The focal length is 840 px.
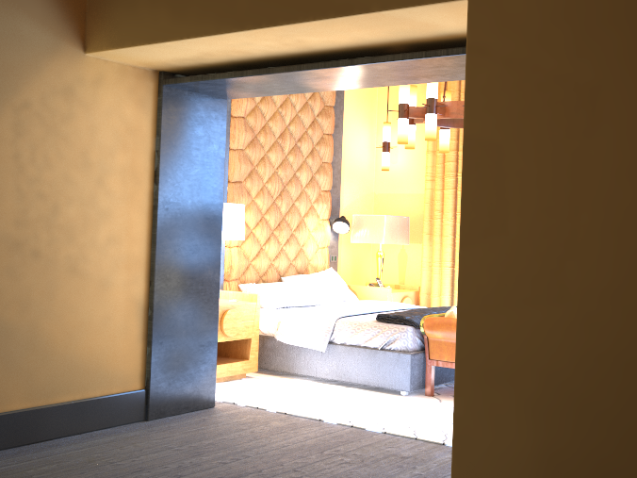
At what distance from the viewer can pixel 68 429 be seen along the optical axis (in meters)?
4.90

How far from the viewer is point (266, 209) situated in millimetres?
7886

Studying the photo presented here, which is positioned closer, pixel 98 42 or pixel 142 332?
pixel 98 42

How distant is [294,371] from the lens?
272 inches

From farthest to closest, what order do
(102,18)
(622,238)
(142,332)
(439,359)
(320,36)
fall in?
(439,359) → (142,332) → (102,18) → (320,36) → (622,238)

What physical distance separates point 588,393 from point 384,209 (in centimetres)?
637

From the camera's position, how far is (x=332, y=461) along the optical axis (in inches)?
177

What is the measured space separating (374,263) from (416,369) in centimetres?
320

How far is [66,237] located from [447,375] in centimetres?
326

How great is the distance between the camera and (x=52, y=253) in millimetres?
4798

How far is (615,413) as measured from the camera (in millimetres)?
2990

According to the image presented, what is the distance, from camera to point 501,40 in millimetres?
3293

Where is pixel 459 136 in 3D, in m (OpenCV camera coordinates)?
(1.47, -1.07, 8.63)

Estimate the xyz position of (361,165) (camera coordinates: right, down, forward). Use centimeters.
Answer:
(48, -82, 924)

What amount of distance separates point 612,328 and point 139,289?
125 inches

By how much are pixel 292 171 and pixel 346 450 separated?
3916 millimetres

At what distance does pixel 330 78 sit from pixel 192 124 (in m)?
1.16

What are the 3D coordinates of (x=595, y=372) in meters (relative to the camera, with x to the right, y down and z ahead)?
(1.02, 0.50, 3.04)

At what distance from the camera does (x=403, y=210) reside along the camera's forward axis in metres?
9.20

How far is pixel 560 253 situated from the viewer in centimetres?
313

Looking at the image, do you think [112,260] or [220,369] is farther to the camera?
[220,369]

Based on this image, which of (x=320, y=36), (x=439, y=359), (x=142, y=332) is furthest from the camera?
(x=439, y=359)

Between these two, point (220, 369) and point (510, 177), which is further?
point (220, 369)
